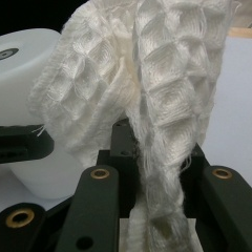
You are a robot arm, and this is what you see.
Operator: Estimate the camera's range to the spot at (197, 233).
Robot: 7.7 cm
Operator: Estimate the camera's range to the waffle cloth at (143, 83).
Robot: 7.8 cm
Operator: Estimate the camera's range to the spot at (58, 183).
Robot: 19.1 cm
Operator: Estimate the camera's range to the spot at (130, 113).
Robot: 9.5 cm
